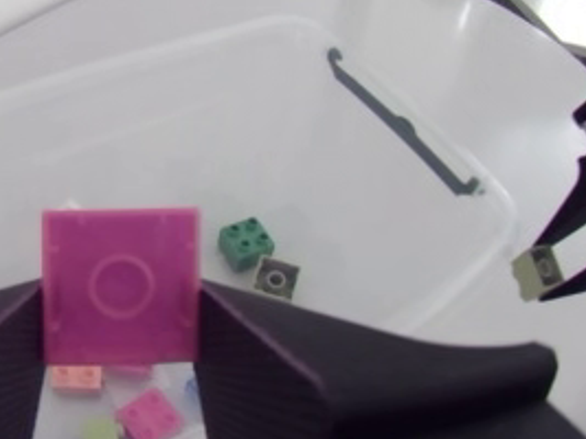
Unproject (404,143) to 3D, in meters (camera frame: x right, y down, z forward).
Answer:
(0.063, -0.039, 0.270)

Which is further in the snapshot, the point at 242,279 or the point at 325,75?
the point at 242,279

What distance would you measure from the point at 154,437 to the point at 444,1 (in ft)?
2.590

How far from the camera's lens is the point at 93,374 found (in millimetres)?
272

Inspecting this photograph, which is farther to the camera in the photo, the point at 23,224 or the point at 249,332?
the point at 23,224

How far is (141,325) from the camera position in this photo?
0.096 meters

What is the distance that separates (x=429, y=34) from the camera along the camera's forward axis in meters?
0.685

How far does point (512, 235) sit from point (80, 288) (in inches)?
7.90

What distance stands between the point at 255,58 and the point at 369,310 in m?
0.211

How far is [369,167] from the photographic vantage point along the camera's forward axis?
30.6cm

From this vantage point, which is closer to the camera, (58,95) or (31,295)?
(31,295)

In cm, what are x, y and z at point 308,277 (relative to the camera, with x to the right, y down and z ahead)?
(1.3, 4.5, 39.1)

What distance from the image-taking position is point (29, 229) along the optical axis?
257 mm

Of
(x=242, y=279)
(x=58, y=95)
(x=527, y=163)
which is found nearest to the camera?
(x=58, y=95)

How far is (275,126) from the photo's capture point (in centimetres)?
34.0

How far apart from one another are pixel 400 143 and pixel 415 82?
35.8cm

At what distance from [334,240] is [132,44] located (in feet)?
1.041

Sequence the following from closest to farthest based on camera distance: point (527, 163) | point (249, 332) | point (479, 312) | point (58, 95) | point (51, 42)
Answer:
point (249, 332) → point (58, 95) → point (479, 312) → point (51, 42) → point (527, 163)

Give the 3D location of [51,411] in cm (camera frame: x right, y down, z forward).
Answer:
(-14.3, 12.8, 27.5)

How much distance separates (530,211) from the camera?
506 mm

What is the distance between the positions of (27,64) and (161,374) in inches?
14.59

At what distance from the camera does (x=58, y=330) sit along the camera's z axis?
0.294 ft

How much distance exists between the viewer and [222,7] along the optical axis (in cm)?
60.5
